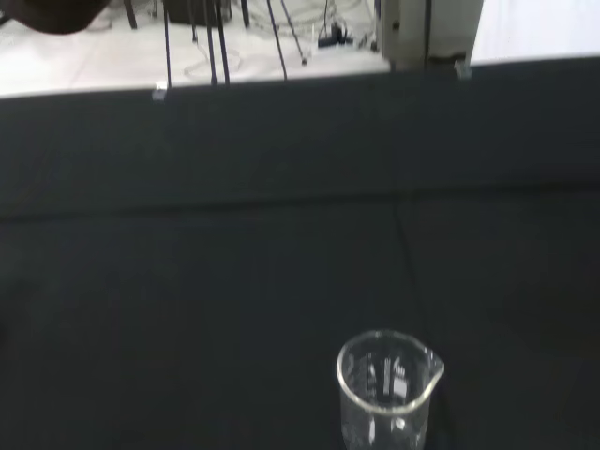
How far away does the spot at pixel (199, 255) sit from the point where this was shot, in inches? 24.7 inches.
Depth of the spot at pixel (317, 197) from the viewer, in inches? 27.5 inches from the camera.
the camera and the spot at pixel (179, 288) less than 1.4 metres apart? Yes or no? yes
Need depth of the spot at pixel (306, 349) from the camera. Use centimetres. Close to 52.7 centimetres.
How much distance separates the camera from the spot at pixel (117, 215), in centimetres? Maybe 68.8 centimetres.
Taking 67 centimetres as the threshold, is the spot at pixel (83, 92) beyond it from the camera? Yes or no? yes
